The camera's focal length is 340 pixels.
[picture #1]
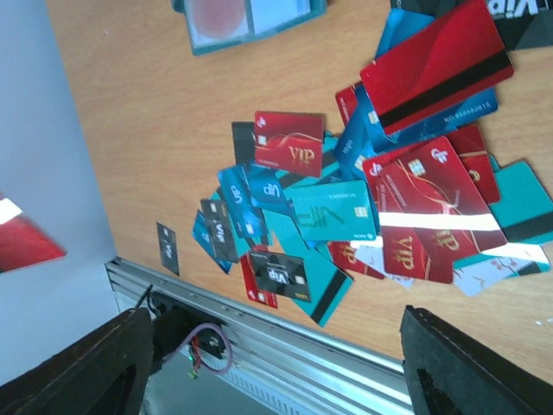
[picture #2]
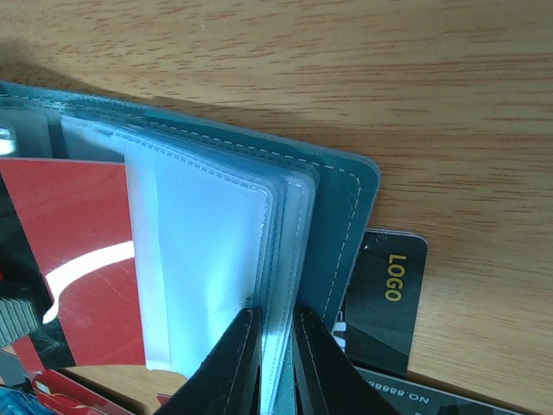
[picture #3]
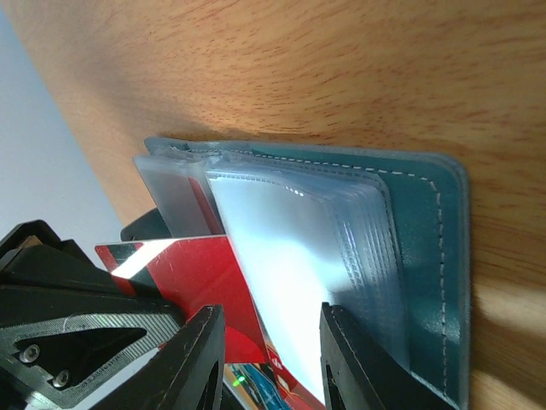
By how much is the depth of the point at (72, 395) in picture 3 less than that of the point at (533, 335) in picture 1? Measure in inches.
3.3 inches

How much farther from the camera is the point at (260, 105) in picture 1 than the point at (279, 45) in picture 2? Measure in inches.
10.6 inches

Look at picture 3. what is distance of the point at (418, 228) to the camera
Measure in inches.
~2.5 inches

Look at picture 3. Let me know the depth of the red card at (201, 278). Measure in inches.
~5.2 inches

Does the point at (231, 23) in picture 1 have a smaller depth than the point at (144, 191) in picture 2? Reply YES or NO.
NO

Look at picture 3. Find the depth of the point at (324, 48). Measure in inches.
~2.5 inches

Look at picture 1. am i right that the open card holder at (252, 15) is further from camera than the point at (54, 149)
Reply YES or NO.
NO

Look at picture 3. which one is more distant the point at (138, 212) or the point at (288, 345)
the point at (138, 212)

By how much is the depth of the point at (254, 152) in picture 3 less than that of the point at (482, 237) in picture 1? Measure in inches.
5.3 inches

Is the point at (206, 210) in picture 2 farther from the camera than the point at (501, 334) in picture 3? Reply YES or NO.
YES

